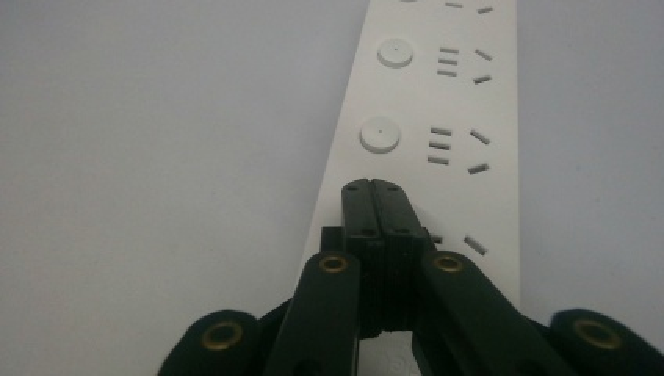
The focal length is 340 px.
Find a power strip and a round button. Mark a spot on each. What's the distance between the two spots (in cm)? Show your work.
Power strip: at (428, 133), depth ≈ 13.2 cm
Round button: at (379, 133), depth ≈ 13.0 cm
Difference across the image ≈ 1.9 cm
Depth difference = 13.2 - 13.0 = 0.2 cm
Total distance = √(difference across the image² + depth difference²) = √(1.9² + 0.2²) = 1.9 cm
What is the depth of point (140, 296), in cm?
13.6
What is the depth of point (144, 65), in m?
0.191
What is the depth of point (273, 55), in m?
0.194
